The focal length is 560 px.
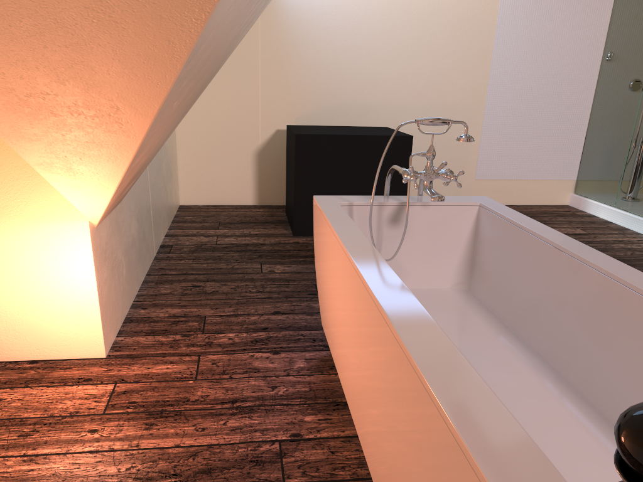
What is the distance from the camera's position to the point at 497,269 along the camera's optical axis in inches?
87.7

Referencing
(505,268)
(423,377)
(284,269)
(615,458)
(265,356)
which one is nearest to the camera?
(615,458)

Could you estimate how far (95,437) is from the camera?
1.85m

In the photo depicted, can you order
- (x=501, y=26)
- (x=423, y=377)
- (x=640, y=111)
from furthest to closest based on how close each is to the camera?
(x=501, y=26)
(x=640, y=111)
(x=423, y=377)

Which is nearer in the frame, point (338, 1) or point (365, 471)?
point (365, 471)

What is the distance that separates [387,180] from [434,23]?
10.1 ft

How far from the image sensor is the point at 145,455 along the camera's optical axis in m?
1.77

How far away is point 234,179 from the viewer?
5.14 meters

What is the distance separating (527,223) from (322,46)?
3.38 meters

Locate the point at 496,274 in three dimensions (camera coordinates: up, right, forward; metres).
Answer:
(-0.05, 0.70, 2.24)

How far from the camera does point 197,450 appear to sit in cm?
181

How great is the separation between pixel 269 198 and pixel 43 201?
3.24m

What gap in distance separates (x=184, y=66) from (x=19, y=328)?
1.64 m

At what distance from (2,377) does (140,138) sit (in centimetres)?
135

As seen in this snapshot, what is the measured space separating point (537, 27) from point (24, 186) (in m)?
4.66

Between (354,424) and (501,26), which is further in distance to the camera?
(501,26)

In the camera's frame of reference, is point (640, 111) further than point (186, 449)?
Yes

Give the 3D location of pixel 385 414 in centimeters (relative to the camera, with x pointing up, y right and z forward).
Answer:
(-34, 15, 126)

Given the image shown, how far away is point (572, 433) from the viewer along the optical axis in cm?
145

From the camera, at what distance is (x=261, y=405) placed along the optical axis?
6.75ft

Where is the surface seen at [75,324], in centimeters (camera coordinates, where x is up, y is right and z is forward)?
(-25, -101, 228)

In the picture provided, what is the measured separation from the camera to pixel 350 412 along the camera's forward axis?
2.03m

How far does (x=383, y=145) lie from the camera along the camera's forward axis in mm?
4087
